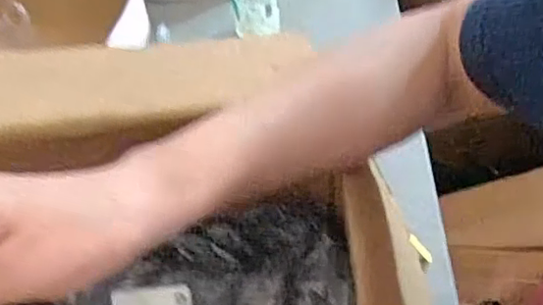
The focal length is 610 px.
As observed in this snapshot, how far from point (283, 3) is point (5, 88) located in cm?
46.6

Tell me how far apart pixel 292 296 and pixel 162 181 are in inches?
8.79

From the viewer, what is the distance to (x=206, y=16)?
0.878 meters

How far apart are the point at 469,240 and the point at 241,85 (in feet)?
2.121

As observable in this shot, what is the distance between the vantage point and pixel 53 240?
262 mm

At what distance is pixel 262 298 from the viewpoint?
479mm

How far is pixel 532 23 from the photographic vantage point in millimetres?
337

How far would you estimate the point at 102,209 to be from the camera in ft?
0.894

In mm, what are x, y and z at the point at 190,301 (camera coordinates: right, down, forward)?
(-61, 116, 469)

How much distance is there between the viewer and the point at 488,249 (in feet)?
3.209

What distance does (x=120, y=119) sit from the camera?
418mm

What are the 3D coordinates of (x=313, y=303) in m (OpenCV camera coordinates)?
(0.035, 0.123, 0.485)

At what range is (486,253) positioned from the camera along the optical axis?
0.981 metres

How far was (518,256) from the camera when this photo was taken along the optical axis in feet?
3.201

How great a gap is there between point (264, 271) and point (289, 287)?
0.080 ft

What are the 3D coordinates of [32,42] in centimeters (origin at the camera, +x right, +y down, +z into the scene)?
(-31.0, -14.1, 84.5)

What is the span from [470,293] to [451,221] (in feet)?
0.534
